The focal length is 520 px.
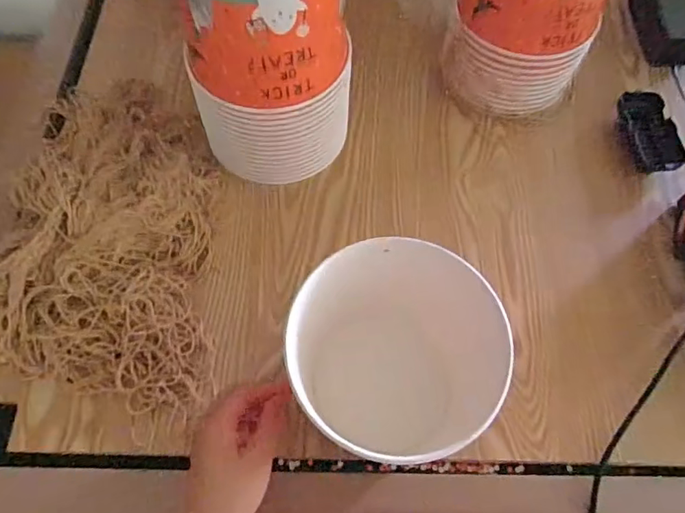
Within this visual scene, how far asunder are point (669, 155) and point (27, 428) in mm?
724

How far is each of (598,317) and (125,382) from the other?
462 mm

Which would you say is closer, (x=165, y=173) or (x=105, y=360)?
(x=105, y=360)

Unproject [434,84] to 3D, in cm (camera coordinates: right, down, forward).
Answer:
(11.7, -22.0, 66.2)

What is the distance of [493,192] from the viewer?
59.2cm

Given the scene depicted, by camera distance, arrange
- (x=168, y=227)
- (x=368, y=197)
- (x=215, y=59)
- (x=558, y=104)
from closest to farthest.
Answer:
(x=215, y=59) → (x=168, y=227) → (x=368, y=197) → (x=558, y=104)

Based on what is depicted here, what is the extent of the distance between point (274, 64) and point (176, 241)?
204 mm

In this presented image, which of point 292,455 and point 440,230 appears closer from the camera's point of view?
point 292,455

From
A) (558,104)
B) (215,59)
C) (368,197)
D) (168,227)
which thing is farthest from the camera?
(558,104)

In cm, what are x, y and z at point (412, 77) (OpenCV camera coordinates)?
(9.1, -23.0, 66.8)

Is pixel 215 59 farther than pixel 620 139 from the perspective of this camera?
No

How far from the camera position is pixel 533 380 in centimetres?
49.2

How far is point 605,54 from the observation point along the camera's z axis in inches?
27.35

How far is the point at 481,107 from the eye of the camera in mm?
631

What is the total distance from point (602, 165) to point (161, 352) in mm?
535

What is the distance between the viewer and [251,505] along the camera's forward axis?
0.38 metres

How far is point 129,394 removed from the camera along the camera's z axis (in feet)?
1.53

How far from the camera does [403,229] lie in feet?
1.86

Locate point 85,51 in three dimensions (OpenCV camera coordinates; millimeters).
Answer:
(-332, -266, 671)

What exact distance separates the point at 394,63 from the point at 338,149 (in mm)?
161

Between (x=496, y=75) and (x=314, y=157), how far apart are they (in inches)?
8.95

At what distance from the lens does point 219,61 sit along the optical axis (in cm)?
44.1

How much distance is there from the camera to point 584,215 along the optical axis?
0.58 metres
